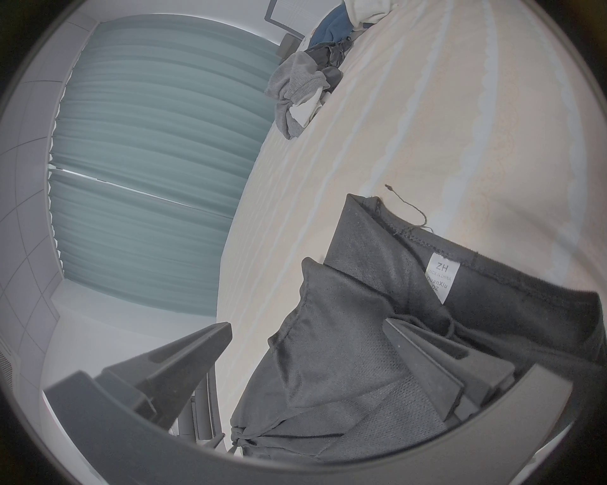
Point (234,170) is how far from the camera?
53.3in.
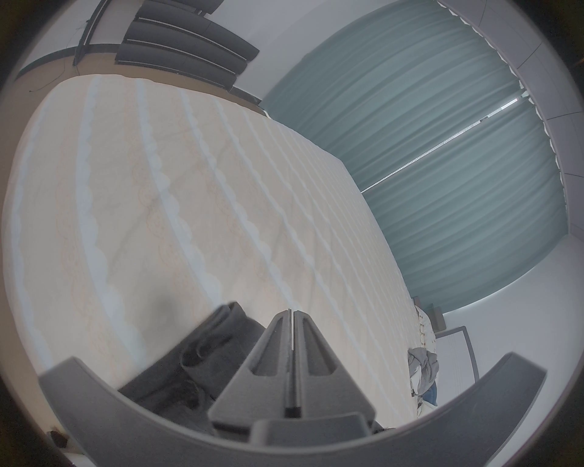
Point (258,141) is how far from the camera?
12.3in.
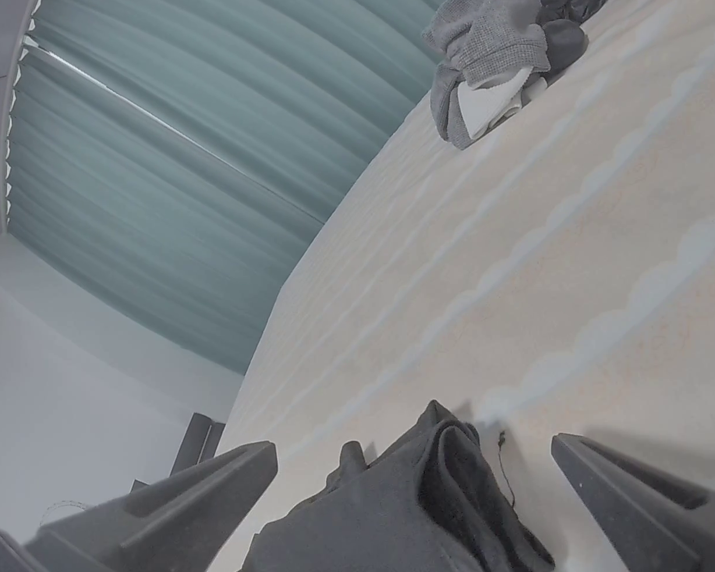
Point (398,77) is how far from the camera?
48.6in.
